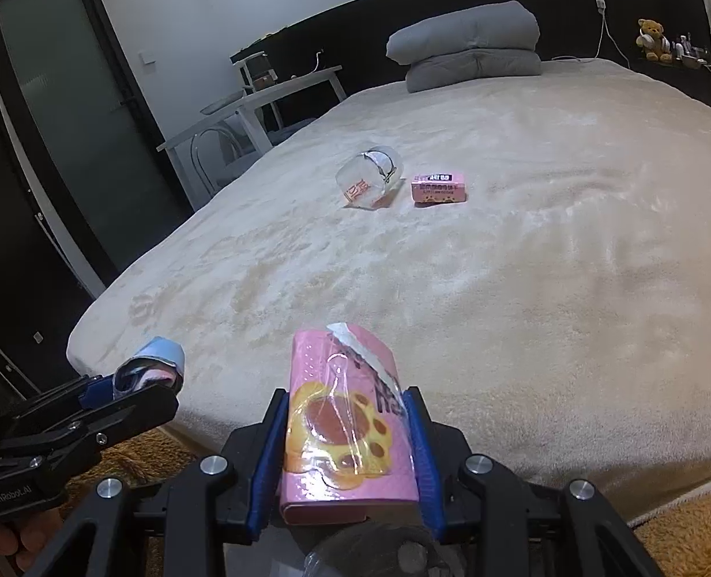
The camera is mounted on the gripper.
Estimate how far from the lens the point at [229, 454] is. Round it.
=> Approximately 0.08 meters.
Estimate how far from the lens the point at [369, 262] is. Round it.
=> Approximately 0.34 meters.
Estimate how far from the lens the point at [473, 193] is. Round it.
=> Approximately 0.39 meters.
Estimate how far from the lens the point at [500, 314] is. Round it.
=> Approximately 0.24 meters.
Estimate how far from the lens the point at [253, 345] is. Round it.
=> Approximately 0.33 meters.
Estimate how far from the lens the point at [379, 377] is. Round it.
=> Approximately 0.11 meters.
